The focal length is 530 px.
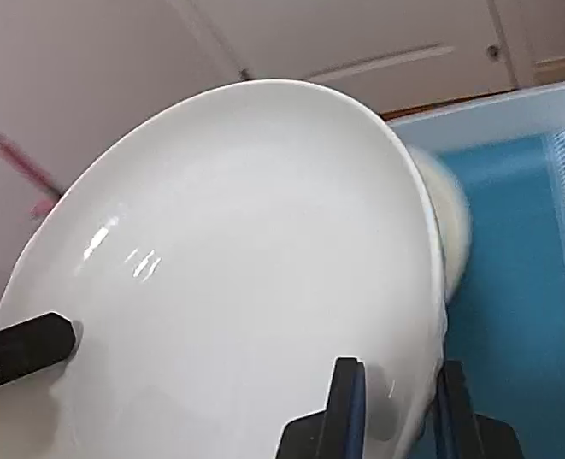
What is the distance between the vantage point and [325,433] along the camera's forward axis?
85 millimetres

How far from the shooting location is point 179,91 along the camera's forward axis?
4.510 feet

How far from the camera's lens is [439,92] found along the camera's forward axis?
4.717 ft

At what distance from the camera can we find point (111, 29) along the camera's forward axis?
1.175m

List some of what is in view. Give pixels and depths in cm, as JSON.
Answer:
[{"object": "plate", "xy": [220, 293], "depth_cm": 17.3}]

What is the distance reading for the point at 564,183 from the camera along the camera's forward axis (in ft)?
0.956

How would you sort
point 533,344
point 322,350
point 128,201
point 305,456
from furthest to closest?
point 533,344
point 128,201
point 322,350
point 305,456

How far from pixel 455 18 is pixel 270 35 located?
19.93 inches

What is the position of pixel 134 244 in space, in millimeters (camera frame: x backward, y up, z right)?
(-200, -6, -58)

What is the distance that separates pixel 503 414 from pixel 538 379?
0.027m

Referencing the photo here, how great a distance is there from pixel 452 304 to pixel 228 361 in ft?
0.571

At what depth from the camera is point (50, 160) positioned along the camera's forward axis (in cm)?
101.8

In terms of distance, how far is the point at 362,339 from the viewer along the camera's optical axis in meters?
0.136

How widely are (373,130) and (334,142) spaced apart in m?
0.019

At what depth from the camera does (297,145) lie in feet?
0.547

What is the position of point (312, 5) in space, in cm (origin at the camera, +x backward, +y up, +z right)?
(-128.4, 58.3, 5.8)

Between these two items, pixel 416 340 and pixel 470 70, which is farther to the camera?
pixel 470 70

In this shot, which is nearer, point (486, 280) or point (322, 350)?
point (322, 350)
